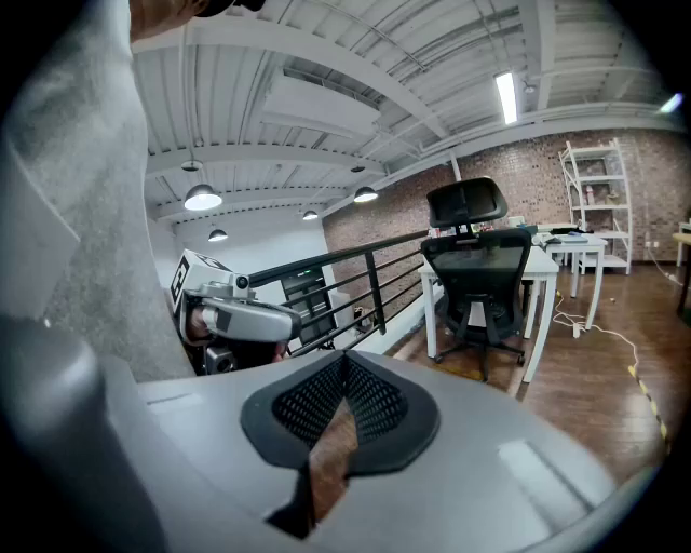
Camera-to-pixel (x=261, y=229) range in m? 5.2 metres
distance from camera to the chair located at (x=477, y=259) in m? 0.6 metres
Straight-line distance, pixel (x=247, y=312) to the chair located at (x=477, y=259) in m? 0.9 metres
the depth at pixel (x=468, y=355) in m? 1.0 metres
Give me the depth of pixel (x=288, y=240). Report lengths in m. 5.9 metres
